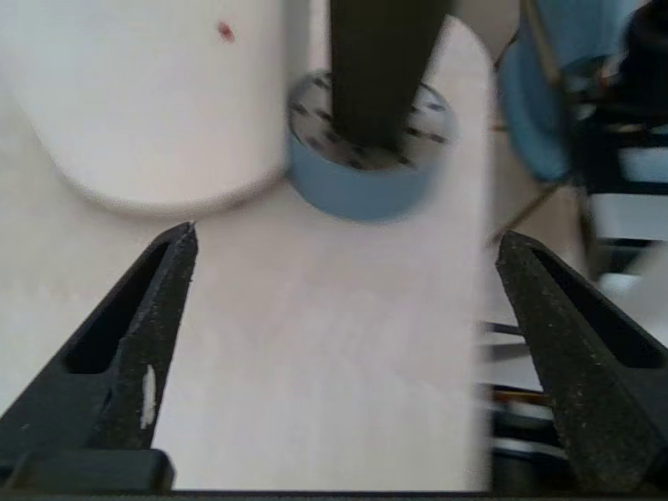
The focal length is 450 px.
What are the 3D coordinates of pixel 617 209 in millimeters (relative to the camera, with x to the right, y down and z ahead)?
(254, -36, 421)

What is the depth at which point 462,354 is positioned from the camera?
0.298 m

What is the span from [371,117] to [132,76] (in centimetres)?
14.9

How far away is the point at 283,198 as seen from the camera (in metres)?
0.364

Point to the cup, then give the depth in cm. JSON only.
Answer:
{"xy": [376, 69], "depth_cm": 27.4}

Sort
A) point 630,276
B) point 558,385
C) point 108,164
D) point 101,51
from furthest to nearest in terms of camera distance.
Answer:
point 630,276 > point 108,164 > point 101,51 > point 558,385

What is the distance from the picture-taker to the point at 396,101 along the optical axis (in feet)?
0.970

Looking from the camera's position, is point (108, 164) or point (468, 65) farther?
point (468, 65)

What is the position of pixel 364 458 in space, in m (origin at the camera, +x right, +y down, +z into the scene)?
(0.017, 0.118, 0.256)

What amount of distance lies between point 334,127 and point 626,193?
0.290 metres

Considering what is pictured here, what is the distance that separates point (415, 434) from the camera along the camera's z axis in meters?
0.266

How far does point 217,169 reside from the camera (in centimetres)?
30.9

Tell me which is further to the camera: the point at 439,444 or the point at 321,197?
the point at 321,197

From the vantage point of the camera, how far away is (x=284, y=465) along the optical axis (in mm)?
250

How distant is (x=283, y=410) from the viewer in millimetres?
268

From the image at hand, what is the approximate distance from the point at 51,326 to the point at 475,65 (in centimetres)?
46.5

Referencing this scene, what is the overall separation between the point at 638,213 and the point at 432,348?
0.848 feet

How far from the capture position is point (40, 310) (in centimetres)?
29.4
